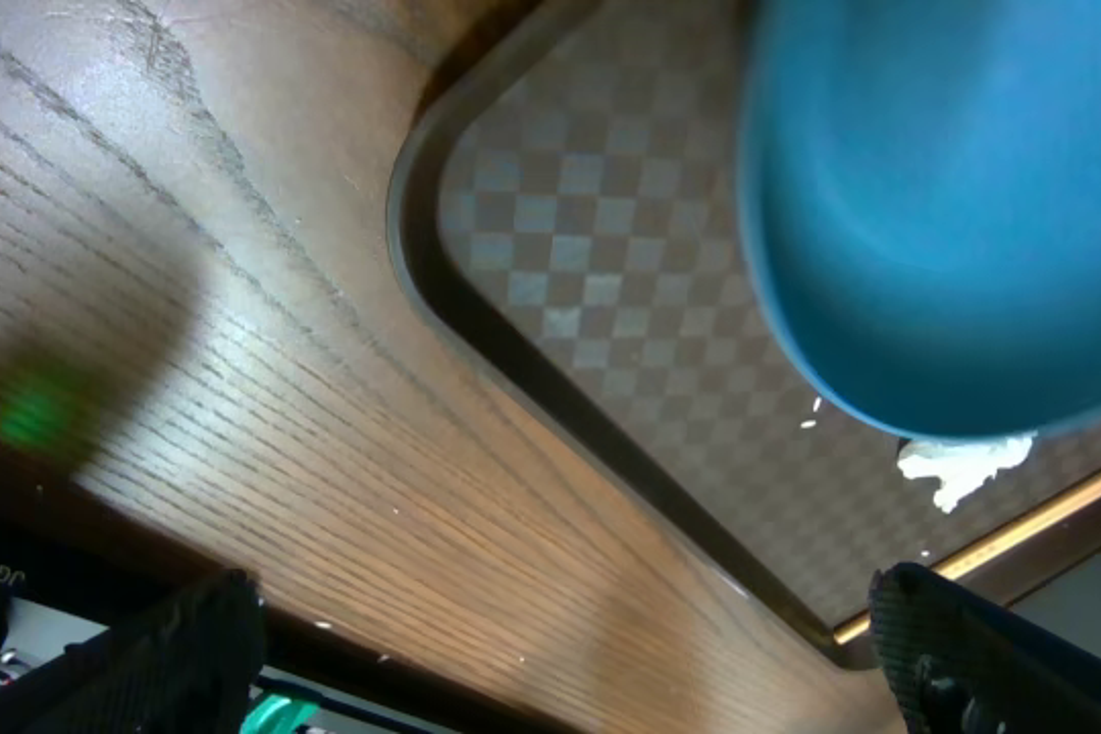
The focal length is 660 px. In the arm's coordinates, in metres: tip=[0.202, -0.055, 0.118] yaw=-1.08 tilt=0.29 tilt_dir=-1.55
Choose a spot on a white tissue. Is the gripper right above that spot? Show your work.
White tissue: pixel (961, 465)
Spot straight below the gripper: (448, 251)
Gap right in the picture ≈ 0.229 m
Gap up in the picture ≈ -0.128 m
Picture right, in the arm's axes = (cos(yaw), sin(yaw)) = (cos(-1.08), sin(-1.08)) = (0.471, -0.882)
Picture up, in the arm's axes = (-sin(yaw), cos(yaw)) = (0.882, 0.471)
Move = gap right · picture right + gap up · picture up = 0.229 · (0.471, -0.882) + (-0.128) · (0.882, 0.471) = (-0.005, -0.262) m
Target = tip + move = (0.202, -0.055) + (-0.005, -0.262) = (0.197, -0.317) m
Length of the move = √((-0.005)² + (-0.262)²) = 0.262 m
Lined up (within 0.02 m)? 0.262 ≥ 0.02, so no
